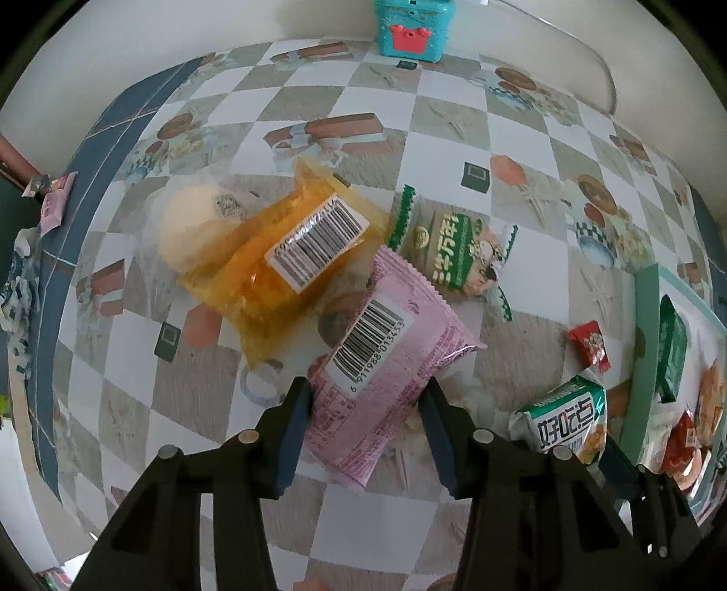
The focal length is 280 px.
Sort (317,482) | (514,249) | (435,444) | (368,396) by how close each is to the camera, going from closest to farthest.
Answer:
(435,444)
(368,396)
(317,482)
(514,249)

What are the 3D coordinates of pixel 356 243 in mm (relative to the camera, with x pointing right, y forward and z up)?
(-3, 133, 34)

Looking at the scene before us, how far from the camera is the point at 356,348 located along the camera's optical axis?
112mm

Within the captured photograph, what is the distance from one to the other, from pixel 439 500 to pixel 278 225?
171mm

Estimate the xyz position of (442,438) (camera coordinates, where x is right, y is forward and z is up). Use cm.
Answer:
(2.6, 8.3, -4.2)

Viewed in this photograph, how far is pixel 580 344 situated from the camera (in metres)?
0.138

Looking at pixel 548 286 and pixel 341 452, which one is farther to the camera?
pixel 548 286

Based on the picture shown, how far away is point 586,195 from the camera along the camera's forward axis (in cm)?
16.9

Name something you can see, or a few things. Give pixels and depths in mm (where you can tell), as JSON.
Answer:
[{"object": "pink snack packet", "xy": [381, 363], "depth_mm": 110}, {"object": "orange clear-wrapped pastry", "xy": [282, 263]}, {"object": "pale round bun", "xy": [191, 227], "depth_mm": 131}, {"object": "green-edged biscuit packet", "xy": [454, 254], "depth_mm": 139}, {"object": "checkered tablecloth", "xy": [317, 108], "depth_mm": 191}]

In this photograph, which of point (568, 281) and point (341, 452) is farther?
point (568, 281)

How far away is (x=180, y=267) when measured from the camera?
5.41 inches

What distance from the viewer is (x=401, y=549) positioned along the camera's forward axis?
4.93 inches

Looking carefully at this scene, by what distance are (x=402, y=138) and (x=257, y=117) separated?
132 mm

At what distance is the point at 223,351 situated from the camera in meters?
0.154

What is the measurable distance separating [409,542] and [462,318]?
14.3 centimetres

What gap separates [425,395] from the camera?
4.29 inches

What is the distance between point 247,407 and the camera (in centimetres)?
14.7

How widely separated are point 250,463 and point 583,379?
17.2cm
